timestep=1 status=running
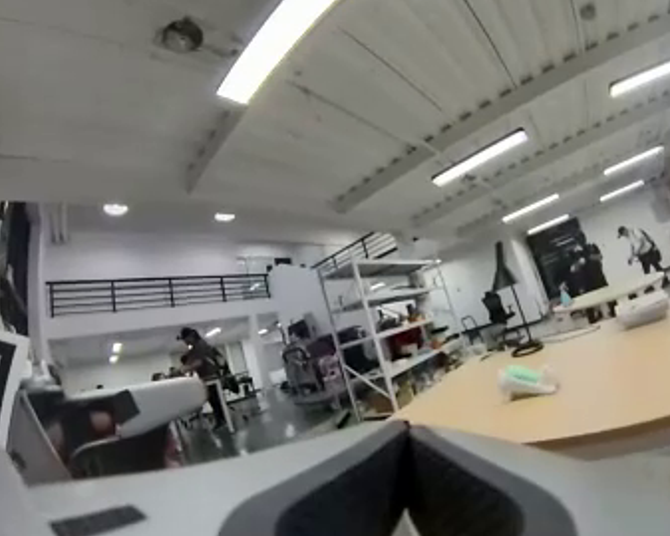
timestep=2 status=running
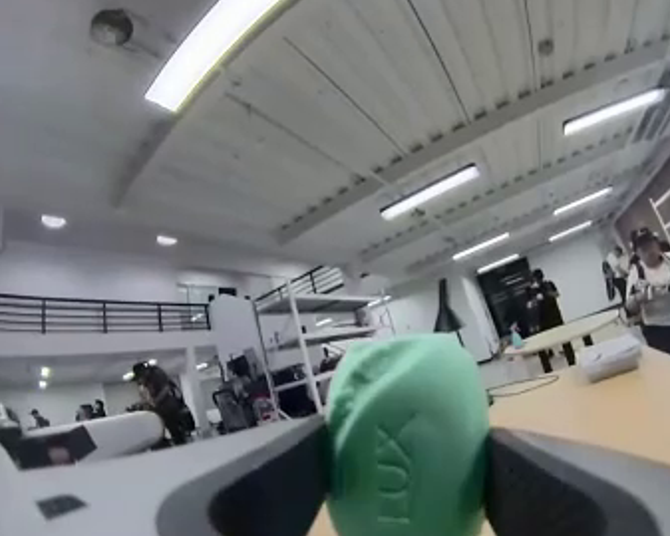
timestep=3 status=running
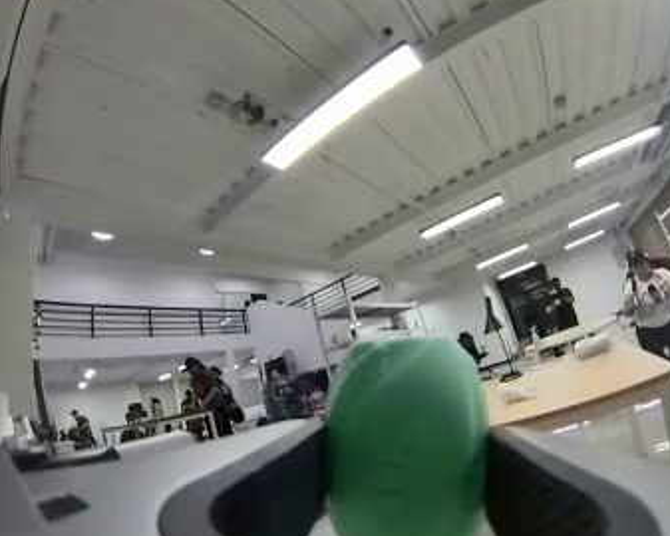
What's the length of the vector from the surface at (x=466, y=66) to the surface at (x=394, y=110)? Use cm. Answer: 68 cm
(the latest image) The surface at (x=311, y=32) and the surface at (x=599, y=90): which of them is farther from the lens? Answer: the surface at (x=599, y=90)
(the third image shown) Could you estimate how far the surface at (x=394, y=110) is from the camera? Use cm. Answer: 231 cm
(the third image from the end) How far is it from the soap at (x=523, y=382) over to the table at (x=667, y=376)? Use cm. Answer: 33 cm
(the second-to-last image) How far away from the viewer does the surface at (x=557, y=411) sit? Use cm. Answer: 59 cm
